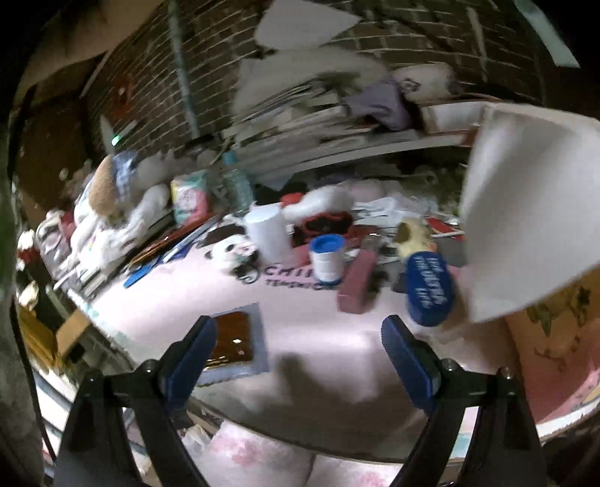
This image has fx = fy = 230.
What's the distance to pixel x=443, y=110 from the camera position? 226 millimeters
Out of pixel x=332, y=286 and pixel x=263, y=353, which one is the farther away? pixel x=332, y=286
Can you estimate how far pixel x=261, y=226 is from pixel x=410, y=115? 318 millimeters
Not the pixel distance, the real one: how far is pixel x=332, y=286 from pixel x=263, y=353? 82 millimeters
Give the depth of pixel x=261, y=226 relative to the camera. 220 millimeters
